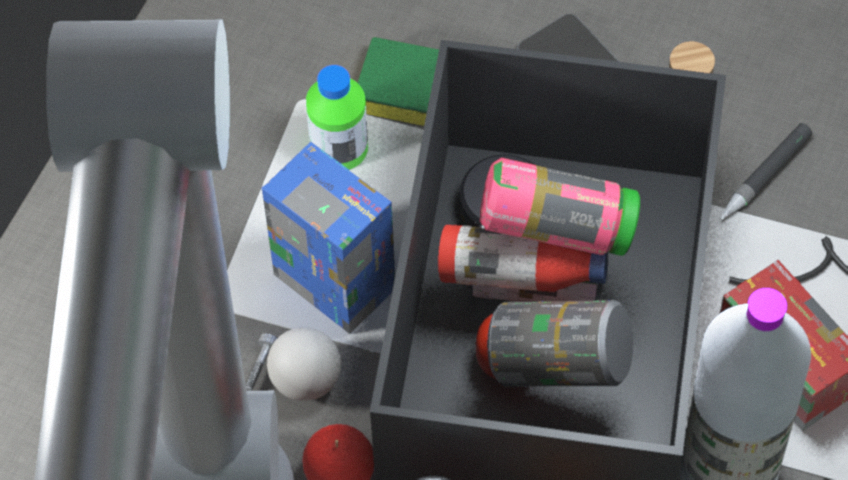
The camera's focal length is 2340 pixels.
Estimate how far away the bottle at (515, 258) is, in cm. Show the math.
Actual span: about 15.0 cm
Edges: (439, 252), (607, 267)
Span in the image = sqrt((607 - 439)^2 + (267 - 252)^2) = 169 px
Distance from the camera = focal length * actual span / span in the image = 2340 * 15.0 / 169 = 207.7 cm
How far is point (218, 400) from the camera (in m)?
1.86
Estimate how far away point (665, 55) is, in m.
2.32
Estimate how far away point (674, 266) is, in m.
2.20
